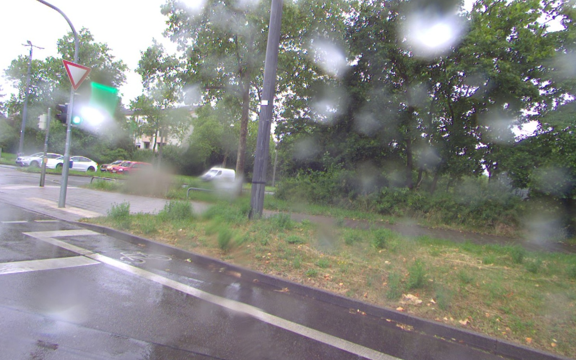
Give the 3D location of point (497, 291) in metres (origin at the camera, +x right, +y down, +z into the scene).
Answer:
(3.05, 1.56, 5.73)

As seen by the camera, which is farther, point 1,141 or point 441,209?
point 1,141

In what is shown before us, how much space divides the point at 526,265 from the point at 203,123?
62.7m

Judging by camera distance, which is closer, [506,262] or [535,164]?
[506,262]

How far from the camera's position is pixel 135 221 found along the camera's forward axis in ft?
29.2

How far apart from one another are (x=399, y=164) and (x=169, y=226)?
40.5 ft

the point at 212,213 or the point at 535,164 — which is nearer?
the point at 212,213

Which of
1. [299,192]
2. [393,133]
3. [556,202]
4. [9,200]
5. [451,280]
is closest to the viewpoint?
[451,280]

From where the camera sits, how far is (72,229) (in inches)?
317

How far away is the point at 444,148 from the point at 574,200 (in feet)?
18.5

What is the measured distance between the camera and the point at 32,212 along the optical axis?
31.9ft

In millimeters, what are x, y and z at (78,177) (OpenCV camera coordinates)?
(-14423, -183, 26083)

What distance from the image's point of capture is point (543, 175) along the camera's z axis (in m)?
12.9

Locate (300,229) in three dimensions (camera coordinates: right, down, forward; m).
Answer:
(0.29, 1.15, 9.24)

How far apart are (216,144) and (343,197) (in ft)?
166

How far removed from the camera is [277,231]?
8.76m

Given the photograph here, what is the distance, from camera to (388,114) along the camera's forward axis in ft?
55.8

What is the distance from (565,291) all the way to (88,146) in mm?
64055

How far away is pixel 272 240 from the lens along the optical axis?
795 centimetres

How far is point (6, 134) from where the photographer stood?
67.4 meters

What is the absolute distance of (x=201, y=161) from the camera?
65363mm

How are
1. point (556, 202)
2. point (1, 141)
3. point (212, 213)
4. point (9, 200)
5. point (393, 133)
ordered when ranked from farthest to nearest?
point (1, 141) → point (393, 133) → point (556, 202) → point (9, 200) → point (212, 213)

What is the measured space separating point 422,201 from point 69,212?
1209 cm
